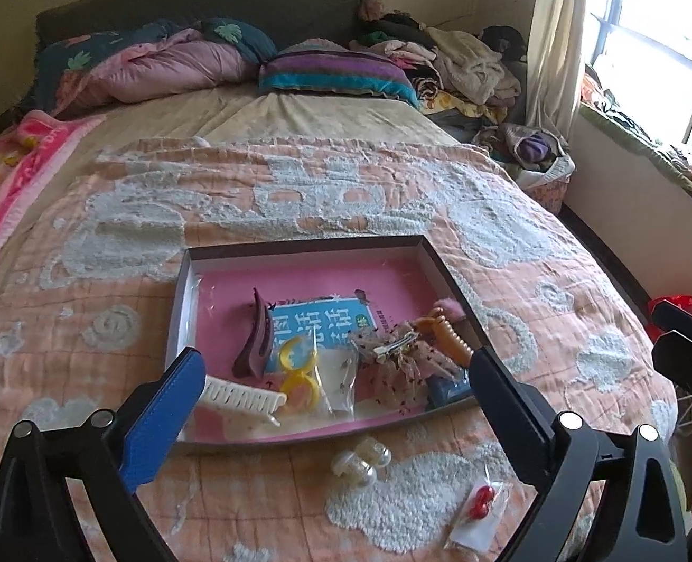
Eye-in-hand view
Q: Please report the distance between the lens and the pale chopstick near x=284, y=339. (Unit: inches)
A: I'd need a view that shows the pale chopstick, and this one doesn't.
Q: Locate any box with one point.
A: x=441, y=272
